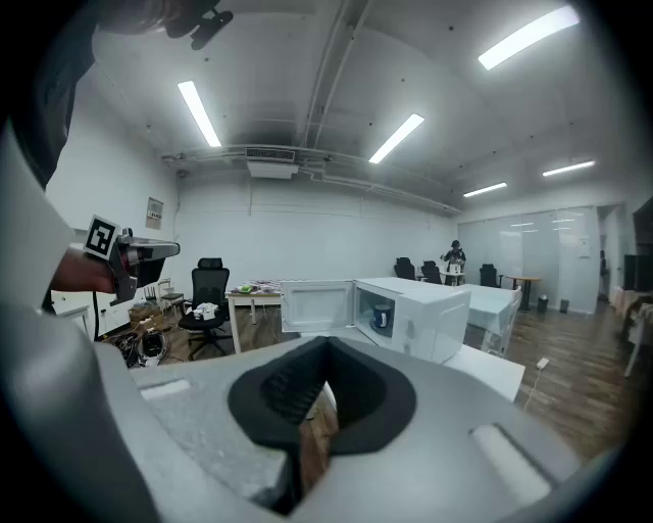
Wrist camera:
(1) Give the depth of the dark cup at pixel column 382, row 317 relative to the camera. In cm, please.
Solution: Close to 65.7 centimetres.
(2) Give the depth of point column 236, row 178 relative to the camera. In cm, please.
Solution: Close to 318.0 centimetres.
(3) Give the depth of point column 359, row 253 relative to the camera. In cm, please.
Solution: Close to 396.1 centimetres.
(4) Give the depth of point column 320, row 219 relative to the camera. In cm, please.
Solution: Close to 370.1 centimetres.
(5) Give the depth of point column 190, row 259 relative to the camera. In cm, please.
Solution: Close to 294.8 centimetres.
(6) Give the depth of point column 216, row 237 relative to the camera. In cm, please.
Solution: Close to 311.2 centimetres.
